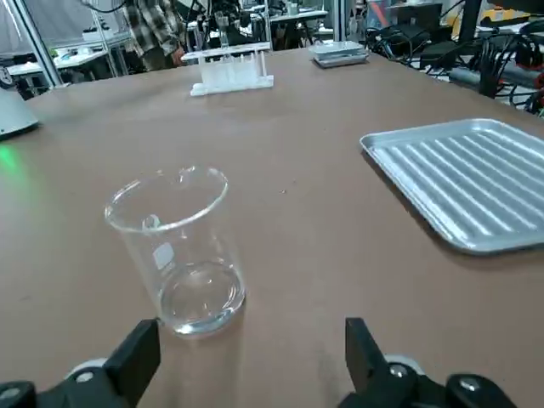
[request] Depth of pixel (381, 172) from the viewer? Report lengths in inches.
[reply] around 15.8 inches
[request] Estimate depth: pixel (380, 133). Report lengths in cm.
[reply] around 50.7 centimeters
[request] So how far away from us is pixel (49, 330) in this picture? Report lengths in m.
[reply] around 0.253 meters
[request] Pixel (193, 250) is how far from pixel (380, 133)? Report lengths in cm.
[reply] around 38.6 centimeters
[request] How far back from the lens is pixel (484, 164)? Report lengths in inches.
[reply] around 15.0 inches
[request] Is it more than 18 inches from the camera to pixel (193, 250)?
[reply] no
